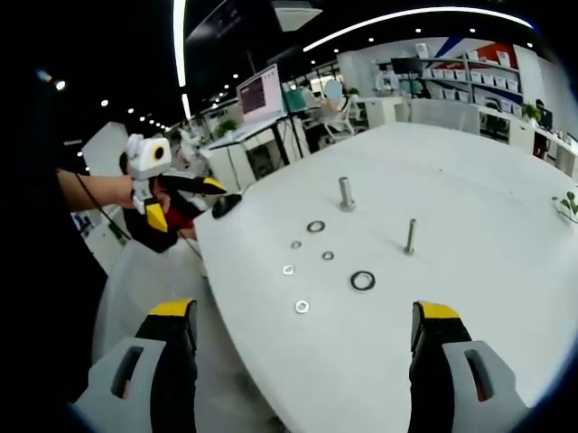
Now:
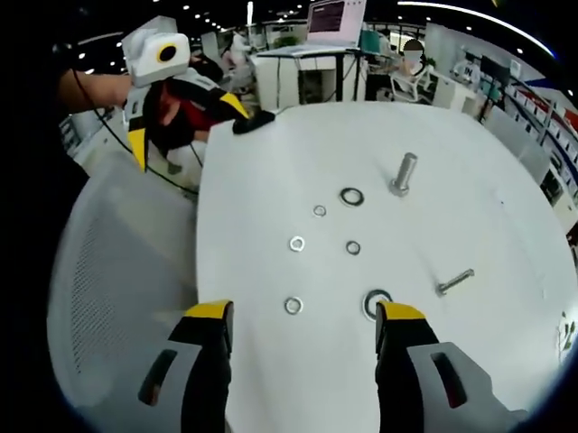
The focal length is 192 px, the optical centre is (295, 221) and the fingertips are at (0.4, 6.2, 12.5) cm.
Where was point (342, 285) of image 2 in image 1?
[330, 280]
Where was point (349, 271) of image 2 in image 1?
[332, 269]
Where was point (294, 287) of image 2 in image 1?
[297, 295]
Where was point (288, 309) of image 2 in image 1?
[298, 311]
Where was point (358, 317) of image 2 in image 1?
[352, 294]
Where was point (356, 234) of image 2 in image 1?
[327, 247]
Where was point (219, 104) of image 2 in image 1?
[204, 186]
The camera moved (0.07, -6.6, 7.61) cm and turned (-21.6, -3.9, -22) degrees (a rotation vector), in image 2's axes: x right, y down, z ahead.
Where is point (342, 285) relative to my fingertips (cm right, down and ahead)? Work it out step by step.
Same point in image 1: (330, 280)
Lens distortion: small
With the camera's turn undone = (330, 280) rotated by (21.6, 3.9, 22) degrees = (331, 219)
Shift in y = 219 - 285 = -66 px
Pixels from centre = 219 - 221 = -2 px
Depth = (focal length * move down - pixels from centre * move ahead) / shift = (192 * (-6.6) - (-2) * 7.61) / (-66) = (-1267.2 - (-15.22)) / (-66) = -1251.98 / (-66) = 19.0 cm
Right of the camera: about 4.9 cm
Down from the camera: about 6.8 cm
Offset = (right, down, depth) - fingertips = (4.9, 6.8, 19.0) - (0.4, 6.2, 12.5) = (4.5, 0.6, 6.5) cm
If I closed now, would that point be between the fingertips? no
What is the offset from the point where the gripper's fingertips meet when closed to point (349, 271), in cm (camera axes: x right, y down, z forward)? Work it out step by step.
Same point in image 1: (332, 269)
Lens distortion: small
With the camera's turn undone = (332, 269) rotated by (21.6, 3.9, 22) degrees = (337, 210)
Shift in y = 210 - 271 = -61 px
Pixels from centre = 210 - 221 = -11 px
Depth = (focal length * move down - pixels from centre * move ahead) / shift = (192 * (-6.6) - (-11) * 7.61) / (-61) = (-1267.2 - (-83.71)) / (-61) = -1183.49 / (-61) = 19.4 cm
Right of the camera: about 5.8 cm
Down from the camera: about 5.4 cm
Offset = (right, down, depth) - fingertips = (5.8, 5.4, 19.4) - (0.4, 6.2, 12.5) = (5.4, -0.8, 6.9) cm
If I closed now, would that point be between the fingertips? no
